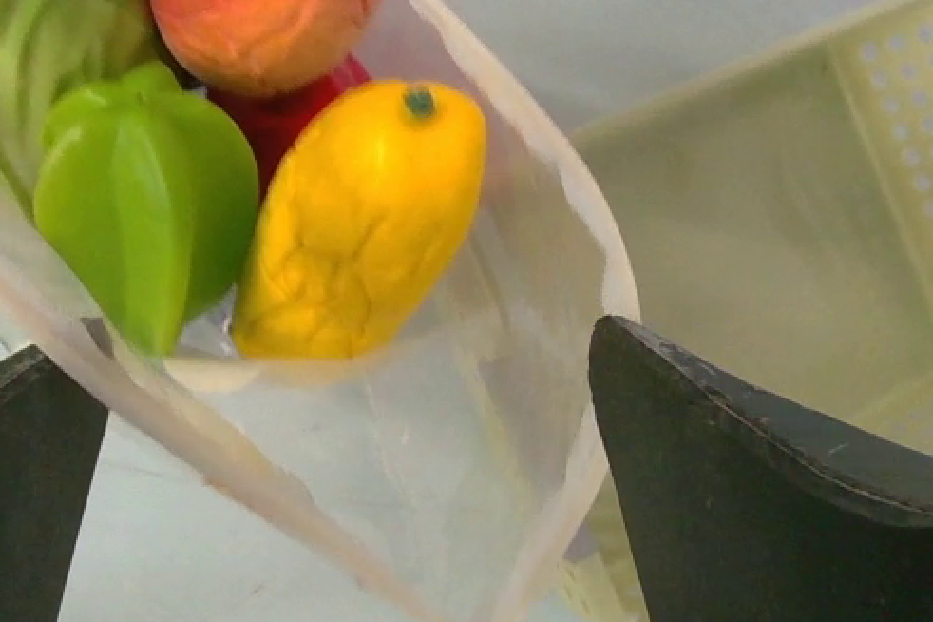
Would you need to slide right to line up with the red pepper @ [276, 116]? nope
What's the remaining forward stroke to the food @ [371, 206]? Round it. Close to 0.04 meters.
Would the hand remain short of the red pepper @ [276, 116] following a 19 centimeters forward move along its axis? nope
